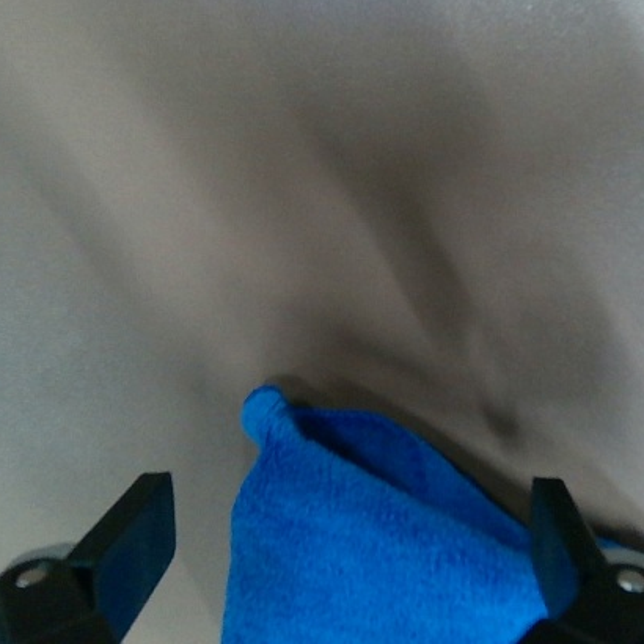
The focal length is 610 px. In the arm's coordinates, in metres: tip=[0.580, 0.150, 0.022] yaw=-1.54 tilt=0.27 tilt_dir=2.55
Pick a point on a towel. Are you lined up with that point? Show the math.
Towel: pixel (363, 550)
Spot straight below the gripper: (358, 490)
Offset right in the image ≈ 0.003 m
Offset up in the image ≈ -0.012 m
Image right, in the arm's axes = (cos(yaw), sin(yaw)) = (cos(-1.54), sin(-1.54)) = (0.031, -1.000)
Image up, in the arm's axes = (-sin(yaw), cos(yaw)) = (1.000, 0.031)
Move = offset right × image right + offset up × image up = 0.003 × (0.031, -1.000) + (-0.012) × (1.000, 0.031) = (-0.012, -0.003) m
Goal = tip + move = (0.580, 0.150) + (-0.012, -0.003) = (0.568, 0.147) m
Length of the move = √((-0.012)² + (-0.003)²) = 0.012 m
Lined up (within 0.02 m)? 0.012 < 0.02, so yes
